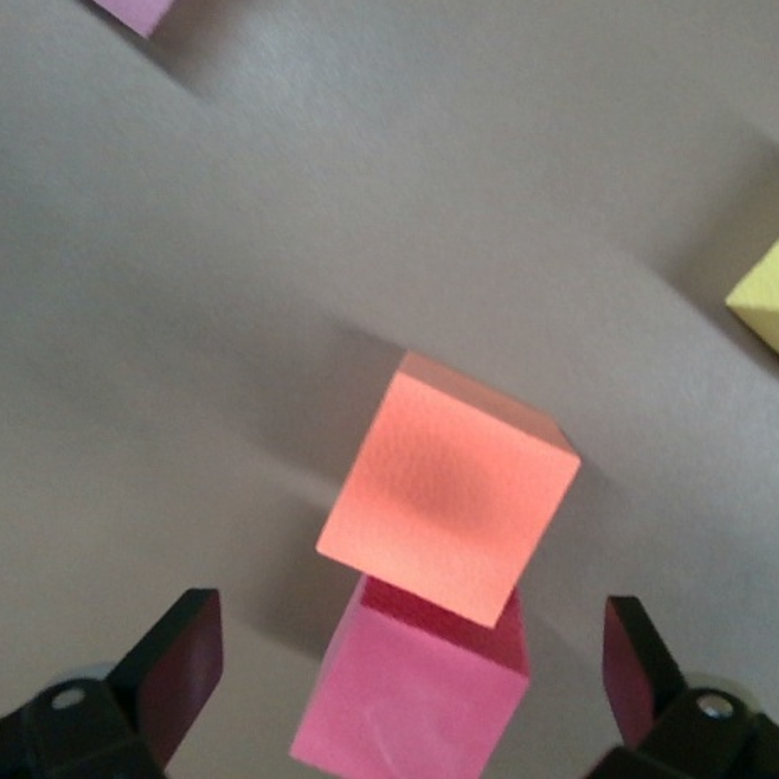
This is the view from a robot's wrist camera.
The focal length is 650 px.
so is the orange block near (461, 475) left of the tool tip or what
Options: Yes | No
No
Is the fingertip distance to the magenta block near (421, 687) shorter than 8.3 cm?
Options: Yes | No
Yes
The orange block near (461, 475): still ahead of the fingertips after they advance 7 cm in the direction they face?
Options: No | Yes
No
